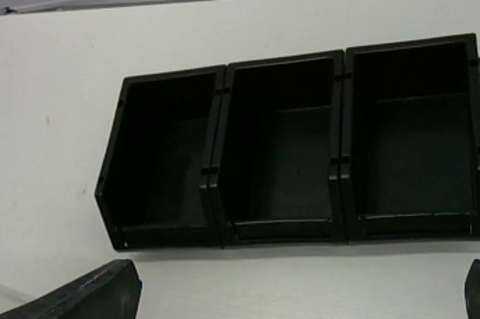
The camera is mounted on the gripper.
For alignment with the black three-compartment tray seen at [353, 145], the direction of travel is right.
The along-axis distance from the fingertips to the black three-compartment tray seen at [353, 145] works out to 27.3 cm.
